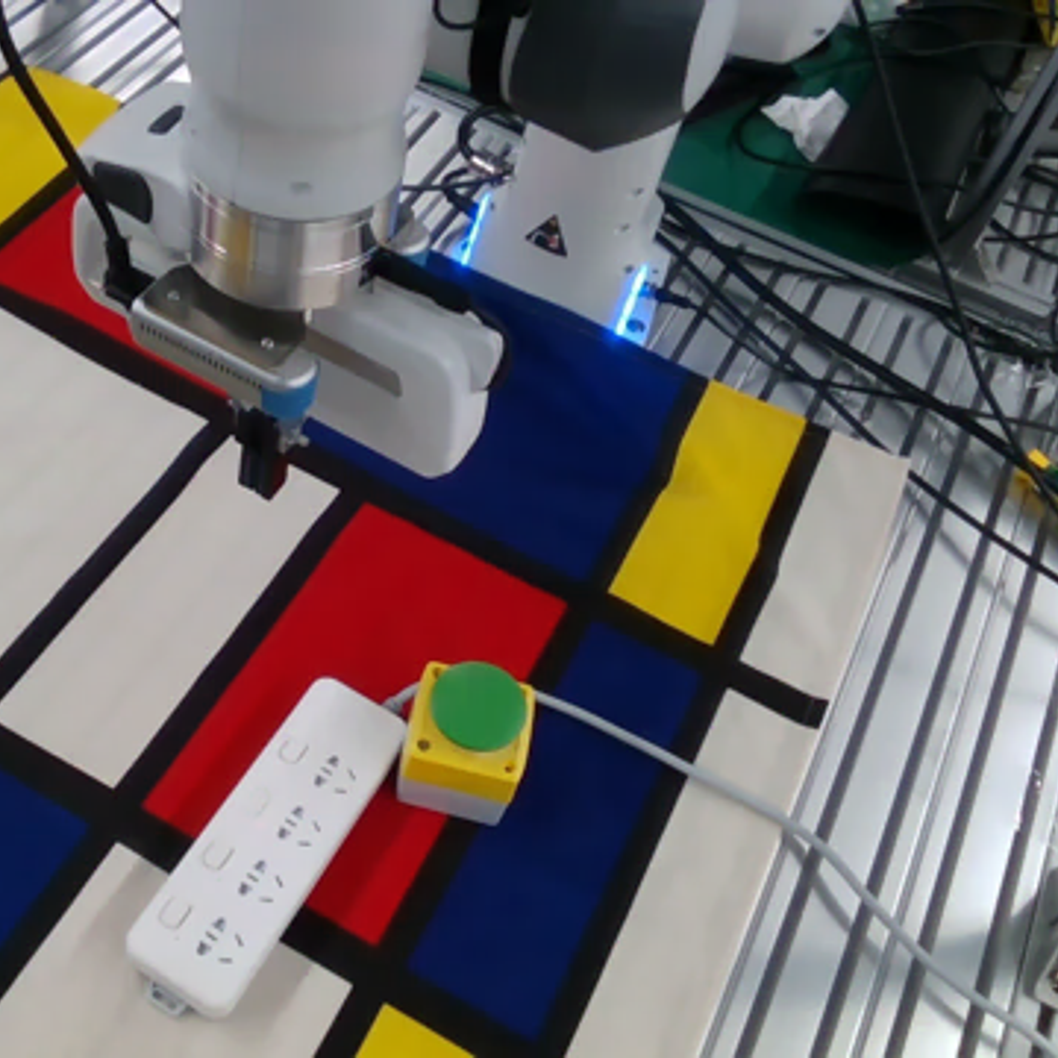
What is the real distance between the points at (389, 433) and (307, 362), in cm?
4.6
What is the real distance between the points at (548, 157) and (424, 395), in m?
0.526
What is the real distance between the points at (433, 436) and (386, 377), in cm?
3.2
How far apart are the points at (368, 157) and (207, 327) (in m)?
0.137
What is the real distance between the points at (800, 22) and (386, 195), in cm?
48.2
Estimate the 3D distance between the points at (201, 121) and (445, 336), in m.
0.127
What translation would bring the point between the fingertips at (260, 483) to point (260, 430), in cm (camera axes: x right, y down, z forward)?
0.3, -2.4, -4.8
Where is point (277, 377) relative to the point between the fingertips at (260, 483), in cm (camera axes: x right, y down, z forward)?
1.4, -4.3, -9.8
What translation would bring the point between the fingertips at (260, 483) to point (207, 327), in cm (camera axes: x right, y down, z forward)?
-1.7, -6.6, -9.5
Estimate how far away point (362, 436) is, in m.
0.581
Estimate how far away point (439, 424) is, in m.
0.549
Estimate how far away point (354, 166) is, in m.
0.478
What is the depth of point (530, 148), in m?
1.019
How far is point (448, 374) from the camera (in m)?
0.531
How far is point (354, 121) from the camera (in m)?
0.457
